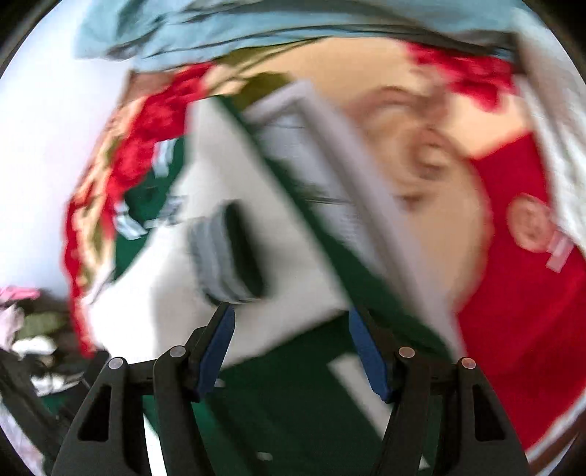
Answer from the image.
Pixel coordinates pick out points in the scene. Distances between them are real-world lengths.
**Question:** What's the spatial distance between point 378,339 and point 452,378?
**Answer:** Around 3.5cm.

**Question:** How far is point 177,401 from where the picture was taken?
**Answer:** I'd say 4.7cm.

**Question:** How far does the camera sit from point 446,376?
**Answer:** That's 5.6cm.

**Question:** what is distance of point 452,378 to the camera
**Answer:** It's 5.4cm away.

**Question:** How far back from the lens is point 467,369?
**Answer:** Looks like 5.2cm.

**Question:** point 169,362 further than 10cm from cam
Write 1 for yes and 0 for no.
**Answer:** 0

